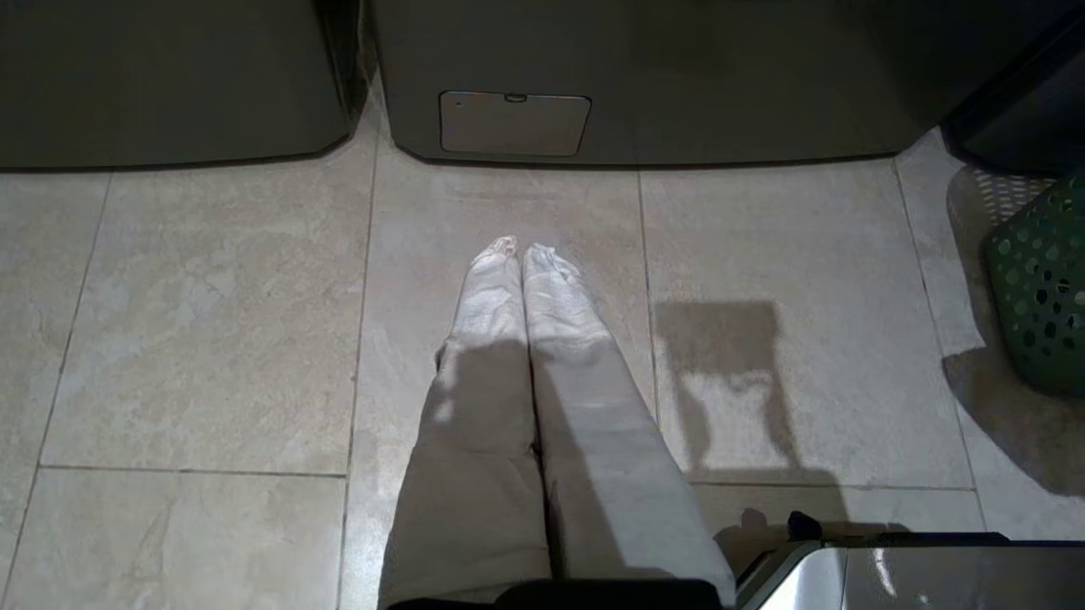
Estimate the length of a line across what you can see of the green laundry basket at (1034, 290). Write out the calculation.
Real span ≈ 20.2 cm
Edges: (1034, 199), (1034, 387)
Span in pixels = 387 − 199 = 188 px
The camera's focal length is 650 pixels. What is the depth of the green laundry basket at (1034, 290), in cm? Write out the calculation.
Distance = focal length × real span ÷ span in pixels = 650 × 20.2 ÷ 188 = 69.8 cm
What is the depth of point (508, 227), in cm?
79.0
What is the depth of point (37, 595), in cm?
65.0
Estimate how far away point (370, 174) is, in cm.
81.2
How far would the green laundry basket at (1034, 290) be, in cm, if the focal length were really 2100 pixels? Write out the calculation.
Distance = focal length × real span ÷ span in pixels = 2100 × 20.2 ÷ 188 = 225.6 cm
